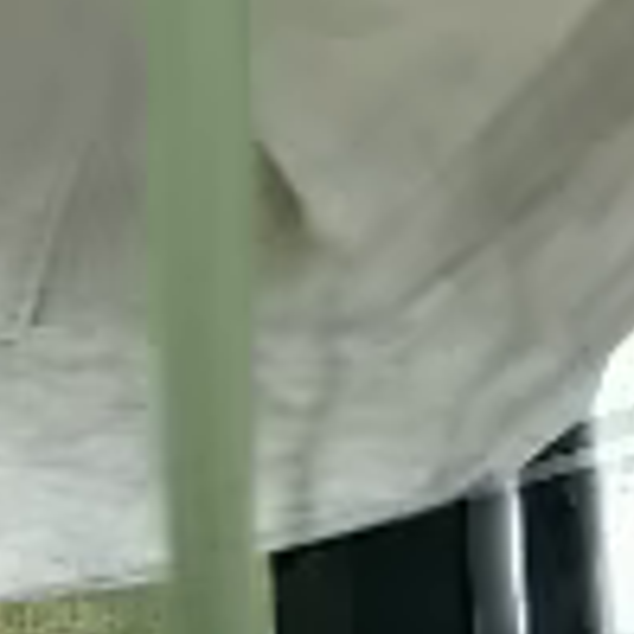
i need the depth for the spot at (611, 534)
Depth: 30.9 cm.
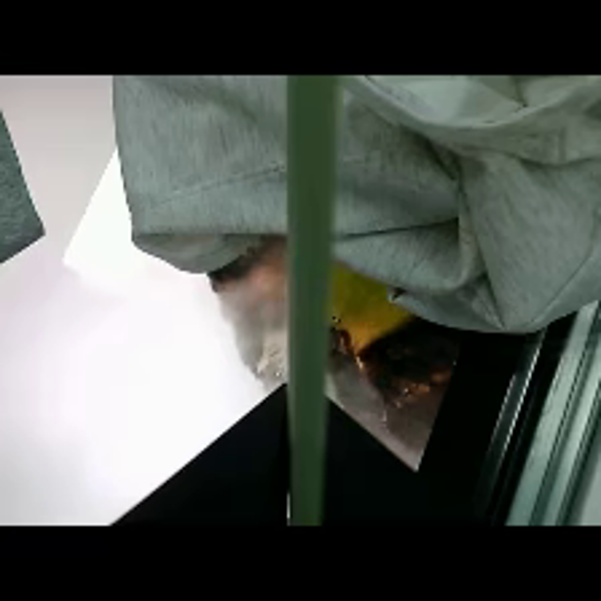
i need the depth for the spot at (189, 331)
Depth: 45.3 cm.
